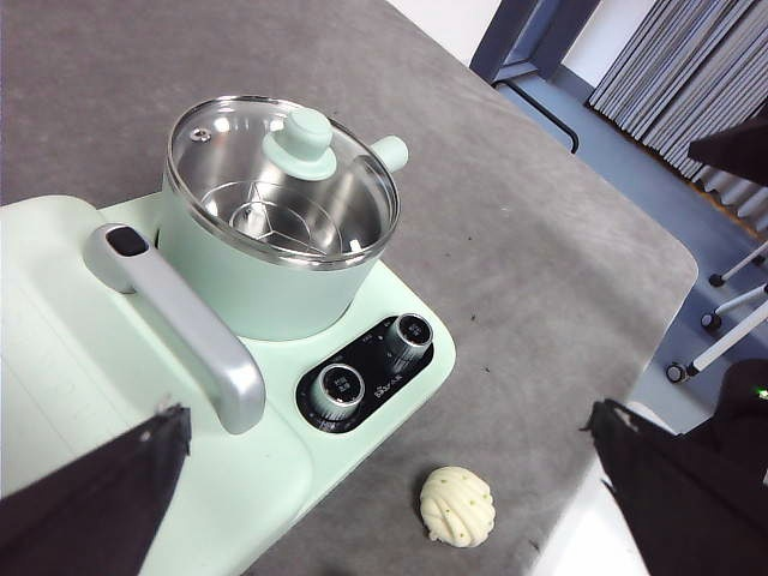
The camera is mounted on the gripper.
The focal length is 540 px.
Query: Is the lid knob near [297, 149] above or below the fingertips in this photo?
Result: The lid knob near [297, 149] appears above the fingertips in the photo.
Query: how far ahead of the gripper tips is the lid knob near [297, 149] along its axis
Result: I'd say 0.245 m.
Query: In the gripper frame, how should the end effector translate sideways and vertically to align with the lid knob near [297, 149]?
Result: The gripper should go 0.061 m to the left and 0.033 m up.
